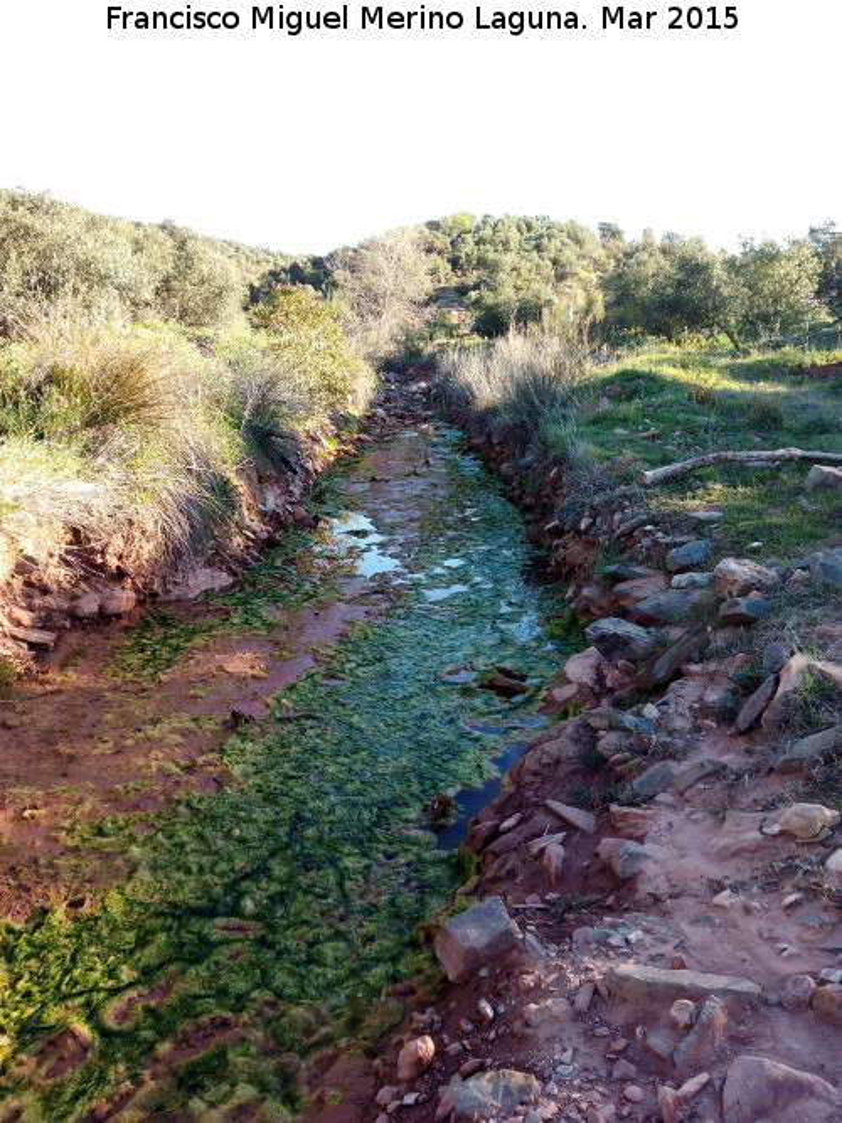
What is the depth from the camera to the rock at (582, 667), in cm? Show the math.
Edge pixels: (590, 647), (590, 688)
Physical size across the view ≈ 28.2 cm
Size in the image = 688 - 647 = 41 px
Focal length ≈ 740 px
Depth = focal length · physical size / size in the image = 740 · 28.2 / 41 = 509.0 cm
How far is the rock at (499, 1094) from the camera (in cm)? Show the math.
Edge pixels: (451, 1102), (539, 1083)
Physical size across the view ≈ 24.6 cm
Size in the image = √((539 - 451)² + (1102 - 1083)²) = 90 px
Depth = focal length · physical size / size in the image = 740 · 24.6 / 90 = 202.3 cm
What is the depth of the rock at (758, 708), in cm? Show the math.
Edge pixels: (775, 675), (737, 733)
Physical size across the view ≈ 32.2 cm
Size in the image = √((775 - 737)² + (733 - 675)²) = 69 px
Depth = focal length · physical size / size in the image = 740 · 32.2 / 69 = 345.3 cm
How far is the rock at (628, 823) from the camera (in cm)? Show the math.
Edge pixels: (608, 813), (652, 824)
Physical size across the view ≈ 19.2 cm
Size in the image = √((652 - 608)² + (824 - 813)²) = 45 px
Depth = focal length · physical size / size in the image = 740 · 19.2 / 45 = 315.7 cm
